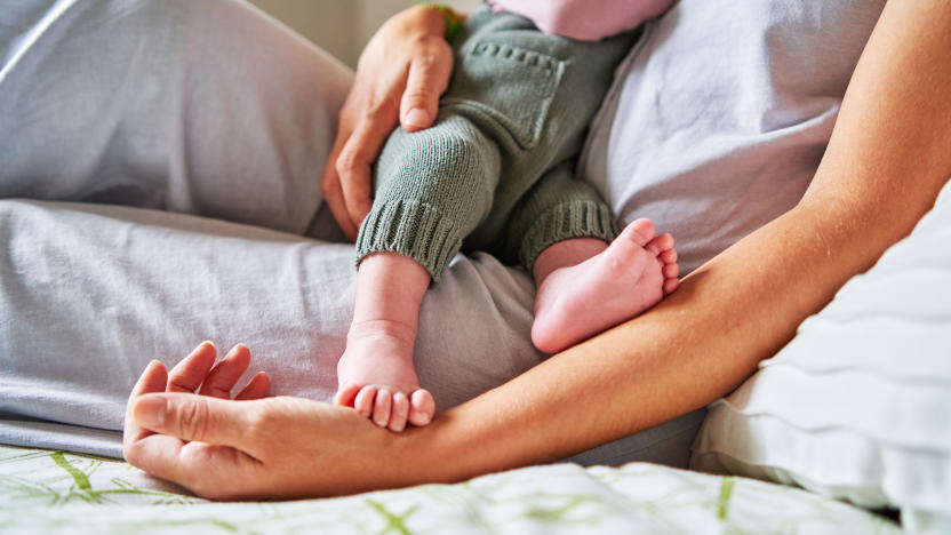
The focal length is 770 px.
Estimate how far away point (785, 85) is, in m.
0.429
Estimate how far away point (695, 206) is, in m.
0.446
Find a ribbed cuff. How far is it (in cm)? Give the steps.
Location: (410, 234)
Endpoints: (360, 225), (461, 245)
Size in pixels = √((461 − 360)² + (245 − 225)²) = 103 px
Real size ≈ 5.5 cm
Depth = focal length × real size ÷ size in pixels = 770 × 5.5 ÷ 103 = 41.1 cm
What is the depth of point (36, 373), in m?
0.393
